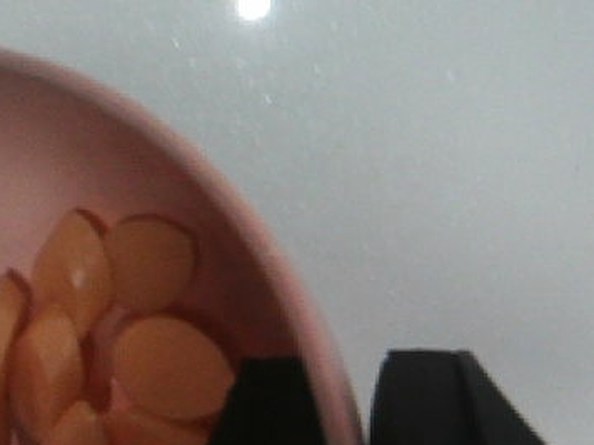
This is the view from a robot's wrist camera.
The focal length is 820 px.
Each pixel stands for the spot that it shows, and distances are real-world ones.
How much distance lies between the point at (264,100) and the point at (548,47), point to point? 0.083 meters
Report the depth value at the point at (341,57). 0.240 meters
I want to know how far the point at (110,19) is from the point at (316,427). 0.187 meters
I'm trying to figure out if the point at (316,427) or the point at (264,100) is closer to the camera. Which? The point at (316,427)
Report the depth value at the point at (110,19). 0.254 meters
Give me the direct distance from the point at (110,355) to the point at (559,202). 0.129 meters
